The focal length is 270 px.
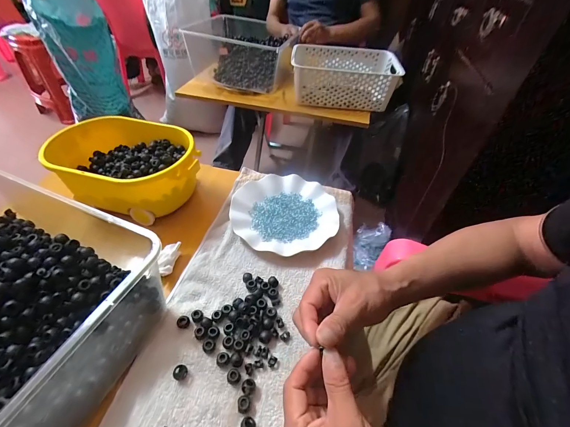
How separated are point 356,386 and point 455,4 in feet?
5.080

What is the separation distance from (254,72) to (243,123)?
16.09 inches

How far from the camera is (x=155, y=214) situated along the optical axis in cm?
45.3

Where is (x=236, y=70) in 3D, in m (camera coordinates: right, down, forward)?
(-0.181, -0.534, 1.011)

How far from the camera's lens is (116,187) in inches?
15.75

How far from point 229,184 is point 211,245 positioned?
0.642 ft

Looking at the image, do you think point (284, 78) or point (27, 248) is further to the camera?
point (284, 78)

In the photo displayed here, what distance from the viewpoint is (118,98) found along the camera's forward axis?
135.5 cm

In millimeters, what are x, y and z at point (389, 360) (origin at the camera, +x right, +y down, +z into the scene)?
(152, 215, 395)

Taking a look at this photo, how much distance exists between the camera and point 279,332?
1.148ft

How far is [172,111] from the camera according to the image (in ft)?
5.073

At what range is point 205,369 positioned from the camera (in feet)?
1.038

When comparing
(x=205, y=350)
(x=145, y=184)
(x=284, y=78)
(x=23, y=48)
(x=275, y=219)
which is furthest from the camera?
(x=23, y=48)

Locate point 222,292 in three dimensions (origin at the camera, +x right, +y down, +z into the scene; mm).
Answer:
(-88, 112, 380)

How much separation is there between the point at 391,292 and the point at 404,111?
3.671 ft

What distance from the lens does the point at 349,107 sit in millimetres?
819

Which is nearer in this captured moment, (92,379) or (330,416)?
(330,416)

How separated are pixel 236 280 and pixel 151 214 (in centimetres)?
18.9

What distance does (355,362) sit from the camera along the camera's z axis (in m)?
0.415

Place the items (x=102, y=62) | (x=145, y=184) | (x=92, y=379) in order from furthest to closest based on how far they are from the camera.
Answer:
(x=102, y=62)
(x=145, y=184)
(x=92, y=379)

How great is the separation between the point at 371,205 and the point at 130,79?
2.020m

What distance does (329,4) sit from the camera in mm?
1407

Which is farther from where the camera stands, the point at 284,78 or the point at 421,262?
the point at 284,78
